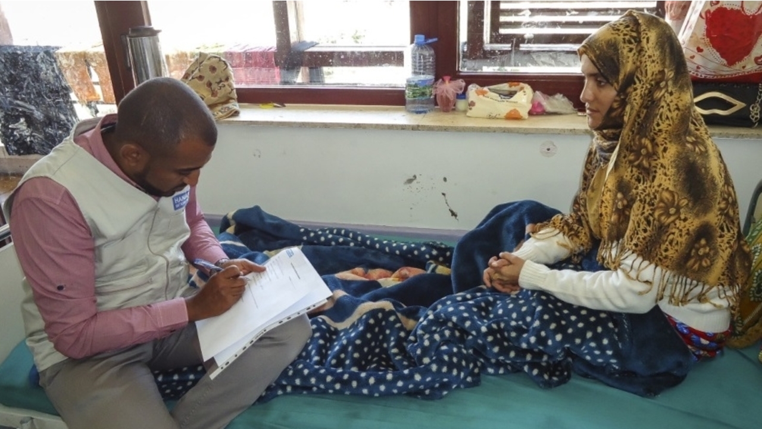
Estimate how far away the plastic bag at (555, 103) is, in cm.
203.9
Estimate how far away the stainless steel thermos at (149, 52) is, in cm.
221.9
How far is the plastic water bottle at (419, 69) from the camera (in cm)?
210.7
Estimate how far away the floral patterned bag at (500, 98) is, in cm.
201.4
